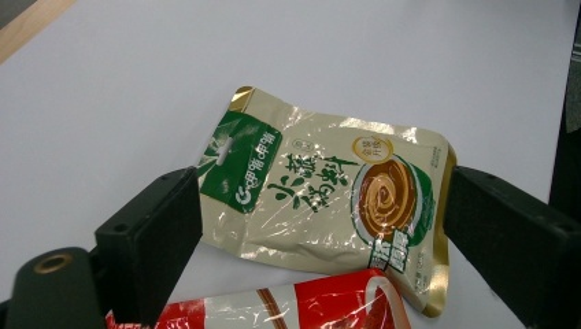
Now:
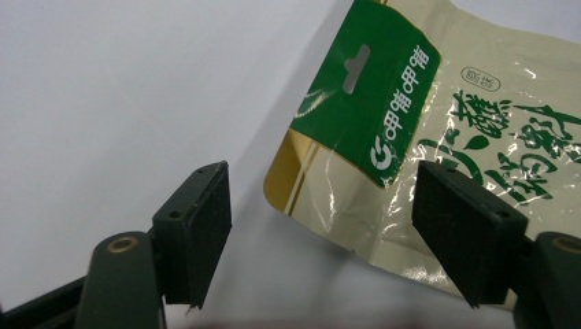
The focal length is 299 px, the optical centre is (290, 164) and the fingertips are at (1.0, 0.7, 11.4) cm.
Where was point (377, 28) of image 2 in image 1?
[237, 127]
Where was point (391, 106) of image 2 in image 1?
[249, 168]
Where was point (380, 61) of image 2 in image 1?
[240, 144]
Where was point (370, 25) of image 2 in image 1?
[233, 126]
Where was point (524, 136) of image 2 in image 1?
[322, 174]
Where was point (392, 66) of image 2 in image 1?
[248, 146]
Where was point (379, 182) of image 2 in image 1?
[242, 211]
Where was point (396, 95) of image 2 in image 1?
[253, 161]
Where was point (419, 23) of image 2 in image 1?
[266, 119]
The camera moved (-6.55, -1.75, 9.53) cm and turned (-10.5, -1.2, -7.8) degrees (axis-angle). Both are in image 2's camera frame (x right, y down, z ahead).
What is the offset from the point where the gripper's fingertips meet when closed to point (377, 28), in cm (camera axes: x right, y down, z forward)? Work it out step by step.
In image 1: (237, 127)
Lens distortion: small
Without the rotation = (237, 127) rotated by (10.5, 1.2, 7.8) degrees = (251, 63)
Disparity in x = 251 - 377 = -126 px
Pixels from centre = 251 - 290 = -39 px
Depth = (focal length * move right - pixels from centre * move ahead) / disparity = (299 * (-6.55) - (-39) * 9.53) / (-126) = (-1958.45 - (-371.67)) / (-126) = -1586.78 / (-126) = 12.6 cm
Right of the camera = (x - centre x) * depth / focal length = (377 - 290) * 12.6 / 299 = 3.7 cm
Down from the camera = (y - centre y) * depth / focal length = (28 - 164) * 12.6 / 299 = -5.7 cm
From the fingertips = (right, down, depth) - fingertips = (3.7, -5.7, 12.6) - (1.0, 0.7, 11.4) = (2.7, -6.4, 1.2) cm
Between the fingers? no
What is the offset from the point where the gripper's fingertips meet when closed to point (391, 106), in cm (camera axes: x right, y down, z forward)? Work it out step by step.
In image 1: (249, 168)
Lens distortion: small
Without the rotation = (249, 168) rotated by (10.5, 1.2, 7.8) degrees = (258, 108)
Disparity in x = 258 - 391 = -133 px
Pixels from centre = 258 - 290 = -32 px
Depth = (focal length * move right - pixels from centre * move ahead) / disparity = (299 * (-6.55) - (-32) * 9.53) / (-133) = (-1958.45 - (-304.96)) / (-133) = -1653.49 / (-133) = 12.4 cm
Right of the camera = (x - centre x) * depth / focal length = (391 - 290) * 12.4 / 299 = 4.2 cm
Down from the camera = (y - centre y) * depth / focal length = (106 - 164) * 12.4 / 299 = -2.4 cm
From the fingertips = (right, down, depth) - fingertips = (4.2, -2.4, 12.4) - (1.0, 0.7, 11.4) = (3.2, -3.1, 1.0) cm
Between the fingers? no
